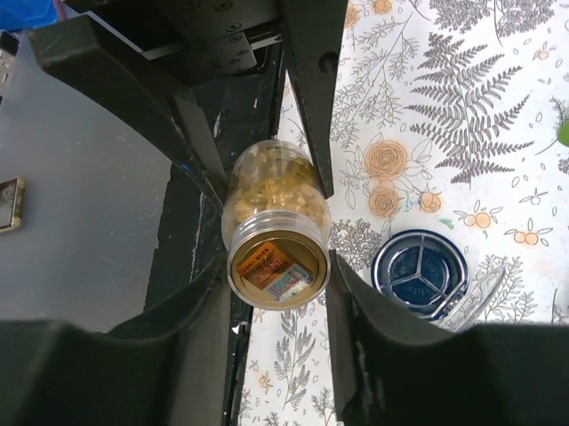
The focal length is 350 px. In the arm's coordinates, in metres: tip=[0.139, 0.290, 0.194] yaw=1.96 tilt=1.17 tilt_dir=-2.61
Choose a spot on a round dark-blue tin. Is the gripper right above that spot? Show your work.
Round dark-blue tin: pixel (420, 270)
Going straight down, the gripper lands at: (281, 261)
Error right in the picture ≈ 0.060 m
Error up in the picture ≈ 0.014 m, ignoring height (the point only appears below the landing spot because of the viewpoint)
Picture right, in the arm's axes = (cos(yaw), sin(yaw)) = (cos(1.96), sin(1.96)) = (-0.379, 0.925)
Picture up, in the arm's axes = (-sin(yaw), cos(yaw)) = (-0.925, -0.379)
Move = error right × picture right + error up × picture up = 0.060 × (-0.379, 0.925) + 0.014 × (-0.925, -0.379) = (-0.036, 0.050) m
New position = tip + move = (0.139, 0.290) + (-0.036, 0.050) = (0.103, 0.340) m
Distance to move = √((-0.036)² + 0.050²) = 0.062 m
Lined up (within 0.02 m)? 0.062 ≥ 0.02, so no
